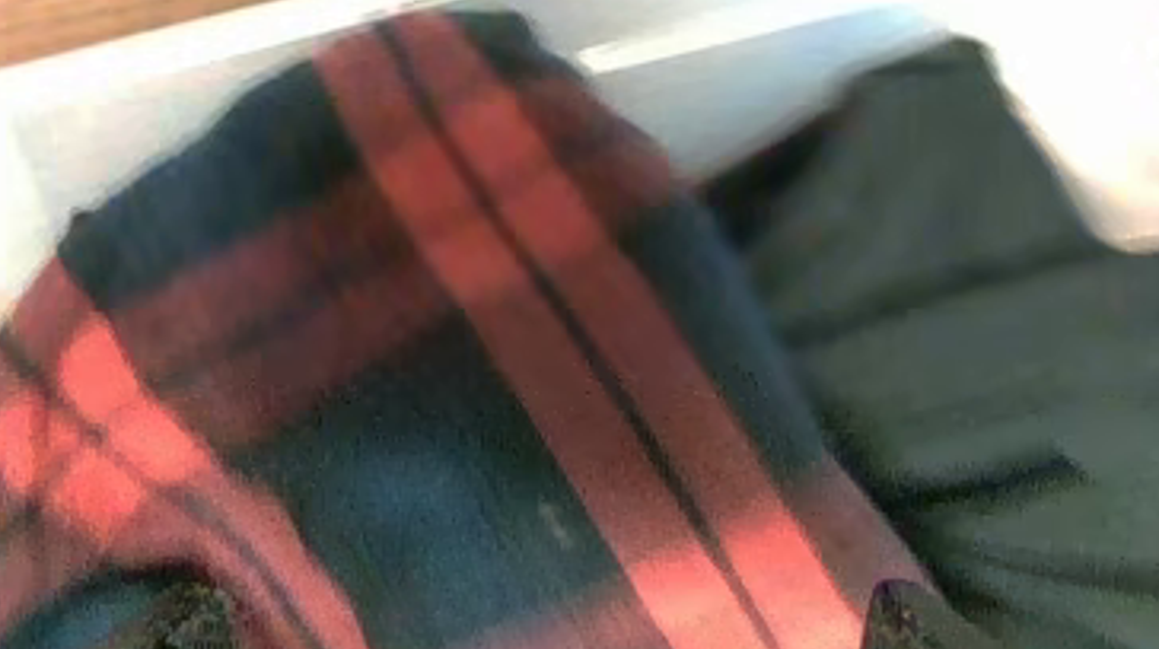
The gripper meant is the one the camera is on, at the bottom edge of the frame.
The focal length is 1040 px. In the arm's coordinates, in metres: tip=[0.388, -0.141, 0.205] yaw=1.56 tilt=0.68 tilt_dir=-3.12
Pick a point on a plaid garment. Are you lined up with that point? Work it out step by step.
Plaid garment: pixel (517, 431)
Spot straight below the gripper: (524, 580)
Error right in the picture: about -0.002 m
Error up in the picture: about 0.025 m
Picture right, in the arm's axes = (cos(yaw), sin(yaw)) = (cos(1.56), sin(1.56)) = (0.011, 1.000)
Picture up, in the arm's axes = (-sin(yaw), cos(yaw)) = (-1.000, 0.011)
Move = error right * picture right + error up * picture up = -0.002 * (0.011, 1.000) + 0.025 * (-1.000, 0.011) = (-0.025, -0.002) m
Goal = tip + move = (0.388, -0.141) + (-0.025, -0.002) = (0.363, -0.143) m
Distance to move = sqrt((-0.025)^2 + (-0.002)^2) = 0.025 m
Lined up (within 0.02 m)? 0.025 >= 0.02, so no
